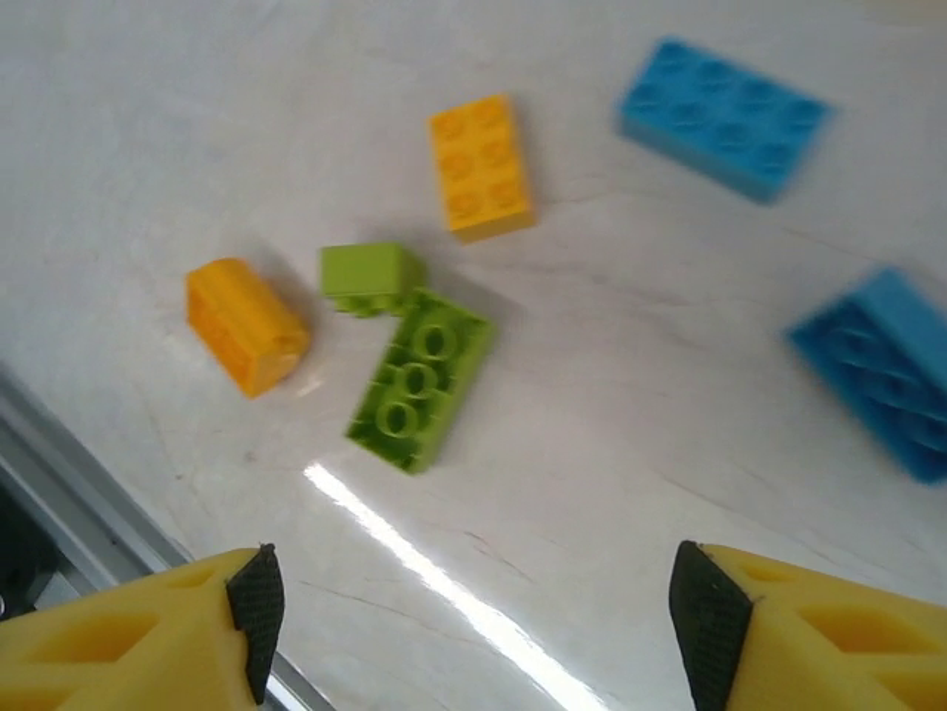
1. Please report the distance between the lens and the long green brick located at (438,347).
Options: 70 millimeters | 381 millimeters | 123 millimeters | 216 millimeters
216 millimeters
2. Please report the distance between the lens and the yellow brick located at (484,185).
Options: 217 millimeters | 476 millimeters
217 millimeters
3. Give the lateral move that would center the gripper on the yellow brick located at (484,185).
4 millimeters right
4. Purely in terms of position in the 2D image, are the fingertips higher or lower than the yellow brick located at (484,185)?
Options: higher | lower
lower
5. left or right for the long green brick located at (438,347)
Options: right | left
left
